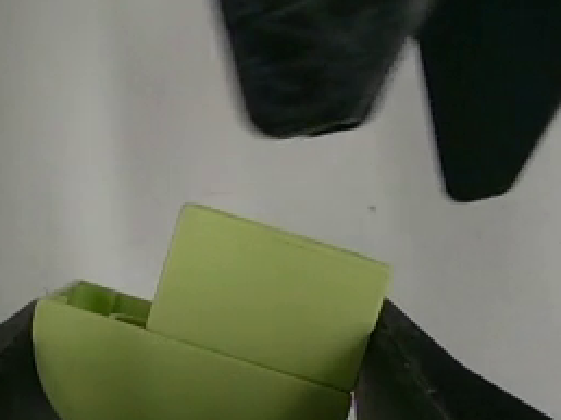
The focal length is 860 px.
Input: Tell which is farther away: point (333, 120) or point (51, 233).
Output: Point (51, 233)
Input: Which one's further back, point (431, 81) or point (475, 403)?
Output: Point (431, 81)
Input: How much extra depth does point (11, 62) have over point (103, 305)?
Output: 23.8 cm
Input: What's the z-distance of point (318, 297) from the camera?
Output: 12.5 cm
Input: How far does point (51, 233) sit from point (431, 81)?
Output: 22.1 cm
